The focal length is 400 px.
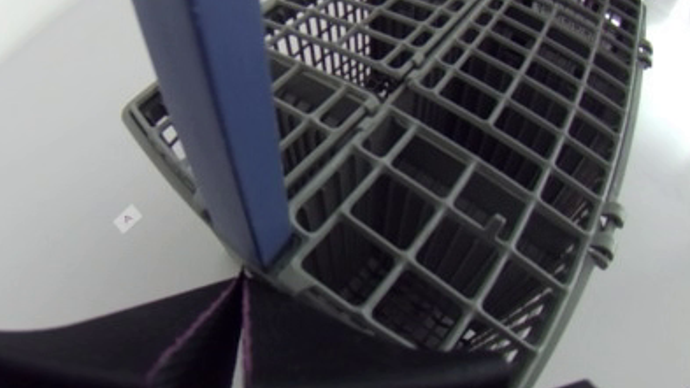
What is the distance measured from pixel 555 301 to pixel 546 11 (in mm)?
123

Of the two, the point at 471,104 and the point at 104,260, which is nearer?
the point at 471,104

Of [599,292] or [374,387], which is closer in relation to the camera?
[374,387]

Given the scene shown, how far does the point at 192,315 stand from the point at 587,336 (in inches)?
8.51

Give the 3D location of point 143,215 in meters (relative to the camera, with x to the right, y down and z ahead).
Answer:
(-0.131, 0.015, 0.236)

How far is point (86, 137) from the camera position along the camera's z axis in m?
0.28

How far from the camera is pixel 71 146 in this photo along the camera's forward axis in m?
0.27

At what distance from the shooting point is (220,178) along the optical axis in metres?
0.07

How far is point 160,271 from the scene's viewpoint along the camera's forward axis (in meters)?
0.22

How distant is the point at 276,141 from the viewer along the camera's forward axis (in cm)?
6.5

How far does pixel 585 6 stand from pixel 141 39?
38.1 cm

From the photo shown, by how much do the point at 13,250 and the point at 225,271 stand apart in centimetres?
18.0

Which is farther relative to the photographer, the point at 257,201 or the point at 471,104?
the point at 471,104

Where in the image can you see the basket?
(464, 157)

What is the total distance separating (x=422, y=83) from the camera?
11.8 cm

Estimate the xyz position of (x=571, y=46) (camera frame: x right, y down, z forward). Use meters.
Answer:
(0.094, -0.056, 0.134)

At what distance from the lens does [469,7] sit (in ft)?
0.45

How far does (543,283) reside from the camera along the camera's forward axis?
0.09 metres
